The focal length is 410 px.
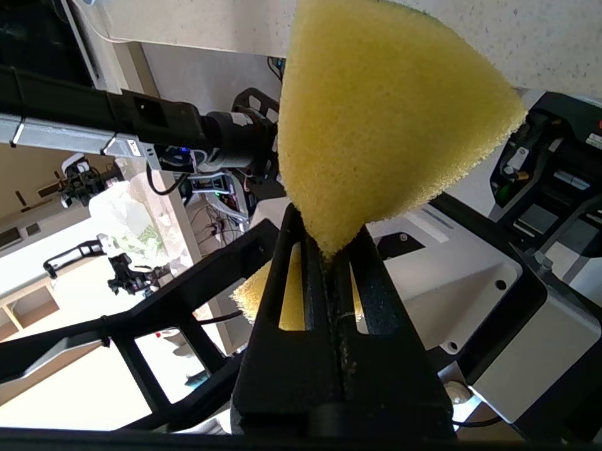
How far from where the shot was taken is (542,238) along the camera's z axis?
2.863ft

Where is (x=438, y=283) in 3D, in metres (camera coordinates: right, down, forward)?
(0.112, 0.048, 0.334)

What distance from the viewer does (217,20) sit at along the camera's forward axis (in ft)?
2.055

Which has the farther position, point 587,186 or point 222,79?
point 222,79

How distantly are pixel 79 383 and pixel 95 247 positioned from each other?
179.5 centimetres

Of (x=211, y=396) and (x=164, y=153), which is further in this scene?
(x=164, y=153)

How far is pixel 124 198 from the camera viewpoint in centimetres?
167.4

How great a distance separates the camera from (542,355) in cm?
40.7

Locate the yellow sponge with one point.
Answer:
(381, 113)

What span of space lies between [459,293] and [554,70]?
20.2cm

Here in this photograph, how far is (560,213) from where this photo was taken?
919 mm

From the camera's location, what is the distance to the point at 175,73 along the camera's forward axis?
9.810 feet

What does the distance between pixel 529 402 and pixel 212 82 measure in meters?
2.600

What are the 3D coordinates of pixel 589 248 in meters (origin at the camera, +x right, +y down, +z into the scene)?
(0.730, 0.060, 1.040)

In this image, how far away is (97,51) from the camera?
1193mm

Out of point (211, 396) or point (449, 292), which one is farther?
point (449, 292)

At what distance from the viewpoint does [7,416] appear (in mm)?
3058

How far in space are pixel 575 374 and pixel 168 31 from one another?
2.732 ft
